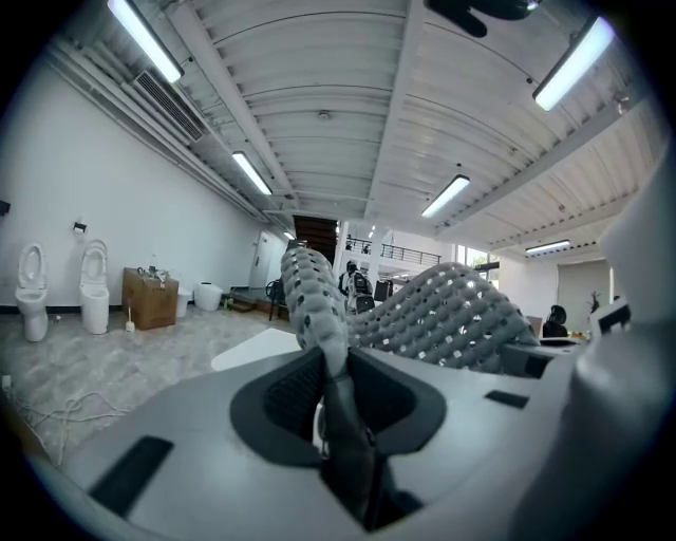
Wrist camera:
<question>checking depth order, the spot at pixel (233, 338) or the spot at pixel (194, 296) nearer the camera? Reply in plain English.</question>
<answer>The spot at pixel (233, 338) is in front.</answer>
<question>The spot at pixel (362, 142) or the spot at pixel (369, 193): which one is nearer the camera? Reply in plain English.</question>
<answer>the spot at pixel (362, 142)</answer>
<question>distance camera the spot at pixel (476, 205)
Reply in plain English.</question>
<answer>It's roughly 2.19 metres from the lens.</answer>
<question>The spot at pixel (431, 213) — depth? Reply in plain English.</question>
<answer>Approximately 2.54 metres.</answer>
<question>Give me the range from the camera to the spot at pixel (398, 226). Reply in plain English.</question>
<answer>The camera is 3.74 metres from the spot at pixel (398, 226).</answer>
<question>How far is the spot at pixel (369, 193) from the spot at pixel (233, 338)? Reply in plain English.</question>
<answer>About 3.27 metres apart.</answer>
